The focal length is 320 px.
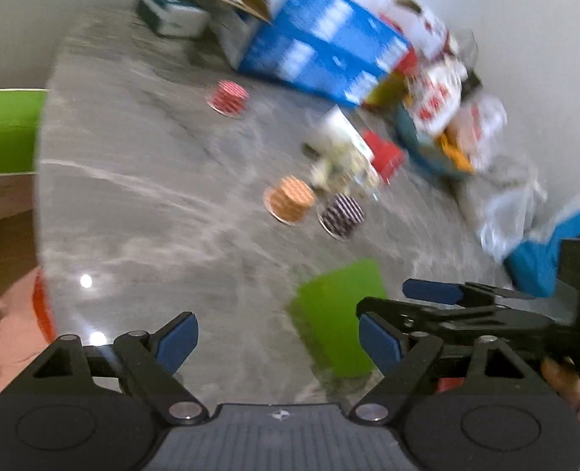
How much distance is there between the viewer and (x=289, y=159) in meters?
0.39

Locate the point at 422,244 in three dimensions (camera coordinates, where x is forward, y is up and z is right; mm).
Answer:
(451, -13, 201)

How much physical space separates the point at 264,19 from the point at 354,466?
0.50 m

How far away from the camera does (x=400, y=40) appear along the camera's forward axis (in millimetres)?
503

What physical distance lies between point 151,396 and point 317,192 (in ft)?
1.09

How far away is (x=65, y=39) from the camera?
0.30 m

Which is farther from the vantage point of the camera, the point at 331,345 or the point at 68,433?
the point at 331,345

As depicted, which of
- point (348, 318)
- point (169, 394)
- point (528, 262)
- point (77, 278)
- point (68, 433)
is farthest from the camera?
point (528, 262)

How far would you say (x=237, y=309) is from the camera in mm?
234

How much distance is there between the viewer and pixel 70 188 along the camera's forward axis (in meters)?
0.21

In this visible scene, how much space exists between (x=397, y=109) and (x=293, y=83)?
0.24 metres

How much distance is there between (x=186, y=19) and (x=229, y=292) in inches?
18.42

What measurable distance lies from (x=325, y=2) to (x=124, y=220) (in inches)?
16.63

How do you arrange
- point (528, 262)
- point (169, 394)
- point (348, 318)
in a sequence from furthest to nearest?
1. point (528, 262)
2. point (348, 318)
3. point (169, 394)

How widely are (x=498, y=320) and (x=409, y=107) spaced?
562 mm

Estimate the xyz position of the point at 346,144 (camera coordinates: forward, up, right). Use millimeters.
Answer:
(366, 109, 69)

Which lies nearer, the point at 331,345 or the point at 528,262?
the point at 331,345

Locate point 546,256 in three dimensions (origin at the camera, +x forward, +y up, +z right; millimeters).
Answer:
(552, -41, 595)

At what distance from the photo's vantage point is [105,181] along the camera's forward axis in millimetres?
231

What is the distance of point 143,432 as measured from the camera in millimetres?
47

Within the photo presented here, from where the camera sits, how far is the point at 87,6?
388mm

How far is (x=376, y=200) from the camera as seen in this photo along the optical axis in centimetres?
44.7

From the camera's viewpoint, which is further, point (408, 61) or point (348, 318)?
point (408, 61)
